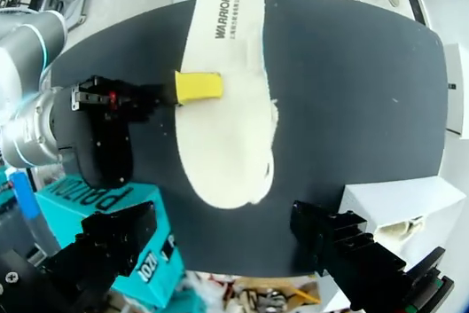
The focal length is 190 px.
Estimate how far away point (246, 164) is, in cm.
15.5
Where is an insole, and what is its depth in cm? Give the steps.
Position in the image: (226, 82)
Endpoints: (176, 89), (269, 89)
Apparent size = 269 - 176 = 93 px
True size: about 7.4 cm
Depth = focal length * true size / apparent size = 190 * 7.4 / 93 = 15.1 cm
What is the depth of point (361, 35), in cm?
24.2
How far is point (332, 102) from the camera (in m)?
0.29
